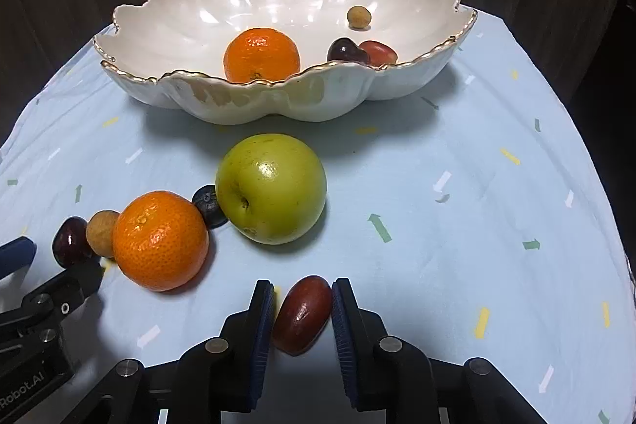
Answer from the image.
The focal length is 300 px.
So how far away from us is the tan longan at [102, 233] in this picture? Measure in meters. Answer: 0.125
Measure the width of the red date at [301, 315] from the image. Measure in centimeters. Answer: 1.9
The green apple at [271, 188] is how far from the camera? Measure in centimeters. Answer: 11.3
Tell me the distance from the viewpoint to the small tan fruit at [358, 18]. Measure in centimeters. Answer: 22.7
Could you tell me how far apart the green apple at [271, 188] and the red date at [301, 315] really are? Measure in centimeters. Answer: 4.9
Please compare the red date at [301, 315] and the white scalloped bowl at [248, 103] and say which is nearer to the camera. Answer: red date
